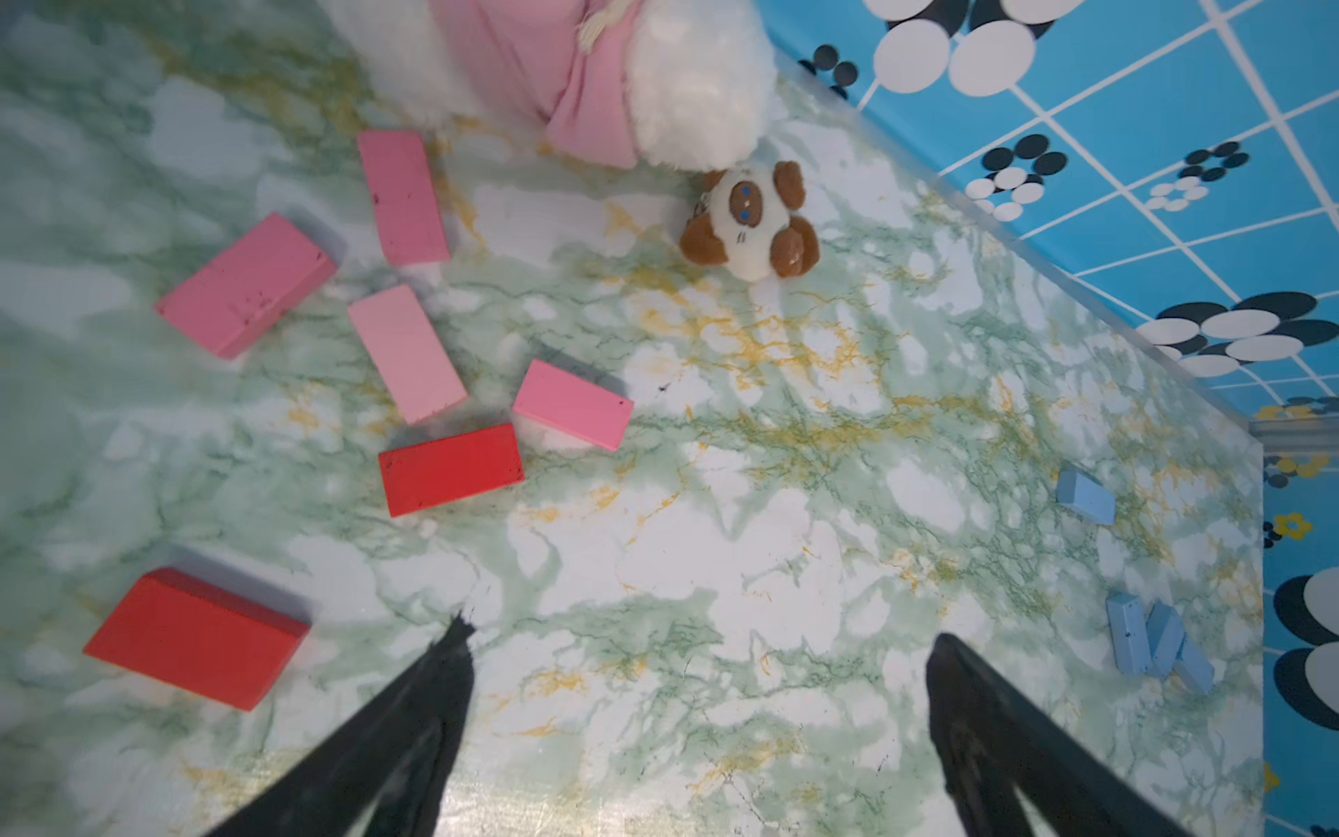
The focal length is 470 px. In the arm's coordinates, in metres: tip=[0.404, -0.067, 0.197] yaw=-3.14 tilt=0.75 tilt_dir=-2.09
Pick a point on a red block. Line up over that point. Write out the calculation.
Red block: at (183, 632)
Going straight down, the gripper lands at: (552, 545)
Error right in the image ~ -0.144 m
Error up in the image ~ -0.022 m
Image right, in the arm's axes = (cos(yaw), sin(yaw)) = (cos(-3.14), sin(-3.14)) = (-1.000, -0.002)
Image up, in the arm's axes = (-sin(yaw), cos(yaw)) = (0.002, -1.000)
Move = error right * image right + error up * image up = -0.144 * (-1.000, -0.002) + (-0.022) * (0.002, -1.000) = (0.144, 0.022) m
New position = tip + move = (0.404, -0.067) + (0.144, 0.022) = (0.548, -0.045) m
Distance to move = sqrt(0.144**2 + 0.022**2) = 0.146 m
Lined up before the move (within 0.02 m)? 0.146 >= 0.02, so no
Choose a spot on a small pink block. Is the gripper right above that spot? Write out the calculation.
Small pink block: at (388, 318)
Going straight down, the gripper lands at: (552, 545)
Error right in the image ~ -0.086 m
Error up in the image ~ 0.107 m
Image right, in the arm's axes = (cos(yaw), sin(yaw)) = (cos(-3.14), sin(-3.14)) = (-1.000, -0.002)
Image up, in the arm's axes = (-sin(yaw), cos(yaw)) = (0.002, -1.000)
Move = error right * image right + error up * image up = -0.086 * (-1.000, -0.002) + 0.107 * (0.002, -1.000) = (0.086, -0.107) m
New position = tip + move = (0.404, -0.067) + (0.086, -0.107) = (0.490, -0.174) m
Distance to move = sqrt(0.086**2 + (-0.107)**2) = 0.137 m
Lined up (within 0.02 m)? 0.137 >= 0.02, so no
